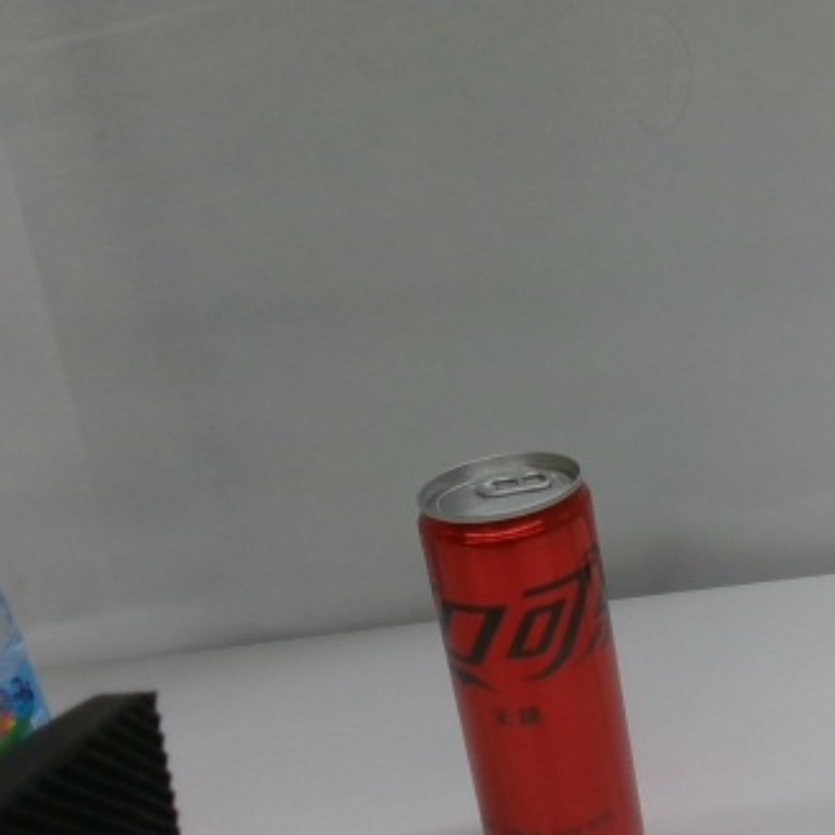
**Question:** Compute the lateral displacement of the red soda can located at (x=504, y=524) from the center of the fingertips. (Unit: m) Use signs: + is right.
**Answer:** -0.037

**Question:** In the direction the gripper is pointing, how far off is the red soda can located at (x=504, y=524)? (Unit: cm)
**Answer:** 21.7

